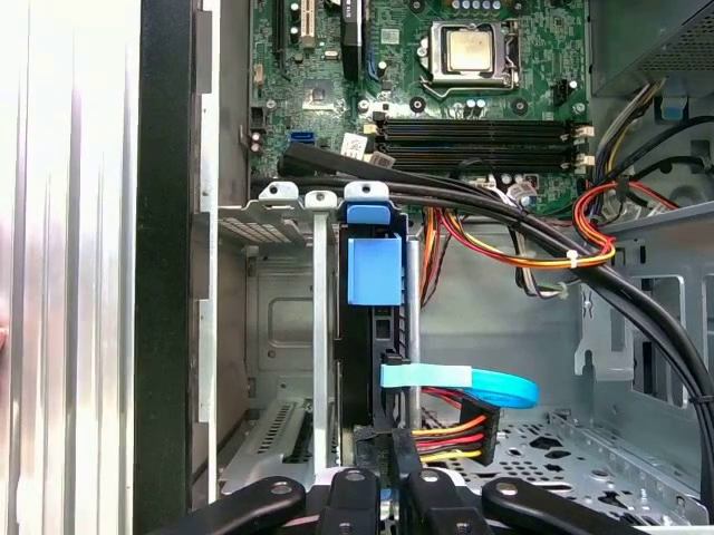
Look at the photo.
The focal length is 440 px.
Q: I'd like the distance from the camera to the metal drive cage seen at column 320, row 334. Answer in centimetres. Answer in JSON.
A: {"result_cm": 17.3}
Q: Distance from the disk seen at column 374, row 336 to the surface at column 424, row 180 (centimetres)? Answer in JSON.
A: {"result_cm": 11.2}
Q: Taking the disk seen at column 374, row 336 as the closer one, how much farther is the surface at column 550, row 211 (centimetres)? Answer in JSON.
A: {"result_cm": 14.0}
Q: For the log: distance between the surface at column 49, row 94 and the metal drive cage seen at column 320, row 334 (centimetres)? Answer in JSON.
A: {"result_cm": 31.1}
